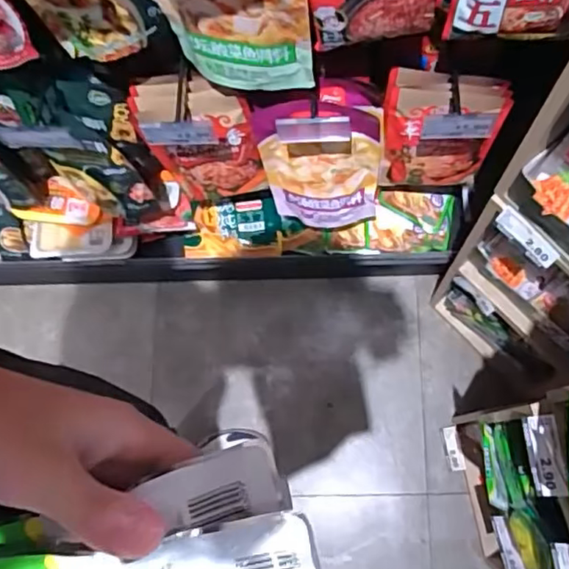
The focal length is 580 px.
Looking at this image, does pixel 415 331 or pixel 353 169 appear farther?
pixel 415 331

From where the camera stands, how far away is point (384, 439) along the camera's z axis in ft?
4.014

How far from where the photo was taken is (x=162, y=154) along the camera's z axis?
97.8cm

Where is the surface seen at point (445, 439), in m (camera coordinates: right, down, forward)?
(0.344, 0.330, 1.200)

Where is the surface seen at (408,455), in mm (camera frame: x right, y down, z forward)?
(266, 364, 1211)

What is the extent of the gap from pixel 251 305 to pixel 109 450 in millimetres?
1054

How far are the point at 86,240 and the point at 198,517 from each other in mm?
1008

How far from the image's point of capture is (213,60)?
0.761 m

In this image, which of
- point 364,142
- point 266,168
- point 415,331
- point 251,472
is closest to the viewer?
point 251,472

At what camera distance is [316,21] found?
67.6cm

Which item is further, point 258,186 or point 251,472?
point 258,186

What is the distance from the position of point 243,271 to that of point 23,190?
46.0cm

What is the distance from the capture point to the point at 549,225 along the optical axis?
0.657m

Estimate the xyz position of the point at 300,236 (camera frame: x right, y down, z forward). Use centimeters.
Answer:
(3.7, -10.0, 121.9)

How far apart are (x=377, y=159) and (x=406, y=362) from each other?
504mm

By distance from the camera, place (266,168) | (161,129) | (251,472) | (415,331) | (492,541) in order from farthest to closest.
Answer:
(415,331)
(492,541)
(266,168)
(161,129)
(251,472)

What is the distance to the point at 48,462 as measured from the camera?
251 millimetres

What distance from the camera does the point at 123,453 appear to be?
271mm

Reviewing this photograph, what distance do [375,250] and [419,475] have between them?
48.3 cm

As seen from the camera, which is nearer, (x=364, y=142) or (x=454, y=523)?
(x=364, y=142)

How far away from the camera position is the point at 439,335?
4.155 ft

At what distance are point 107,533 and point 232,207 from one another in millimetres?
972

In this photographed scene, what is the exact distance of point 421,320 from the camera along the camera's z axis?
1.275 metres
